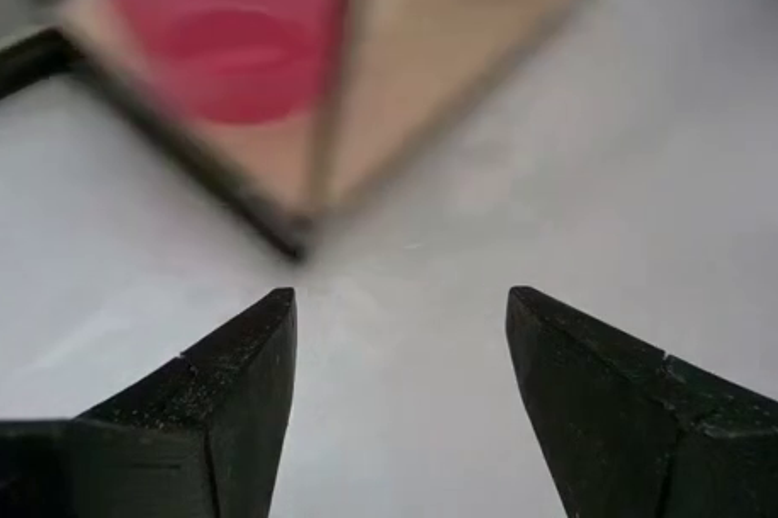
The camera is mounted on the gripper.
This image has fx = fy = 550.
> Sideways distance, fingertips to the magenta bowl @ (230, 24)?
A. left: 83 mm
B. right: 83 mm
A
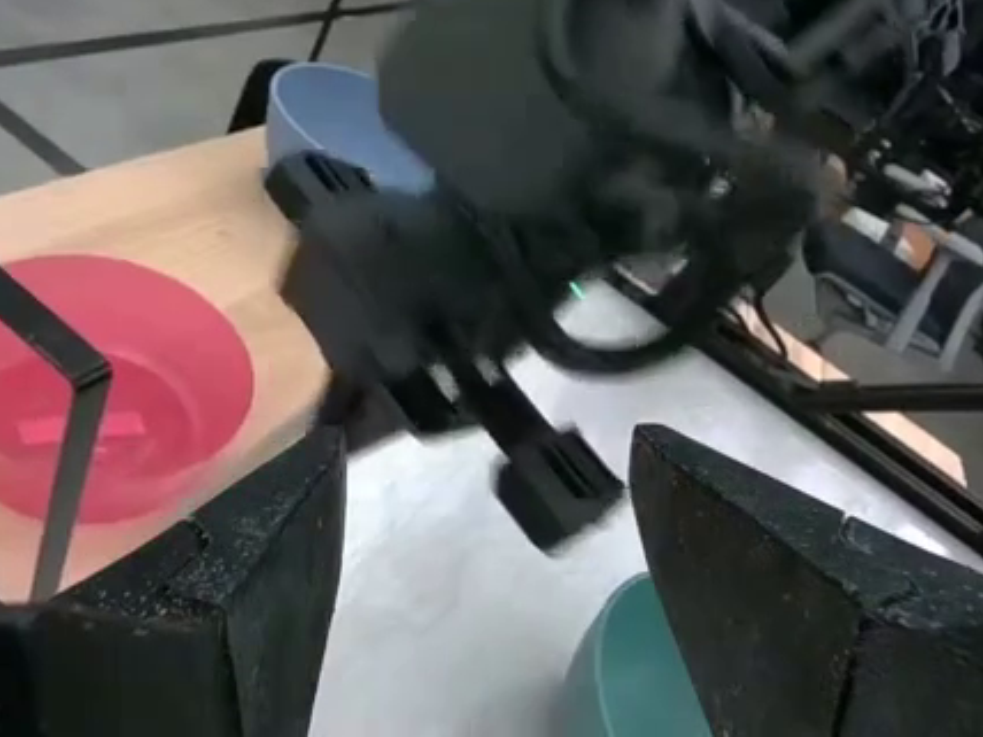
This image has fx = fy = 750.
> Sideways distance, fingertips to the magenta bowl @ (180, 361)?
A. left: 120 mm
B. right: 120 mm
A
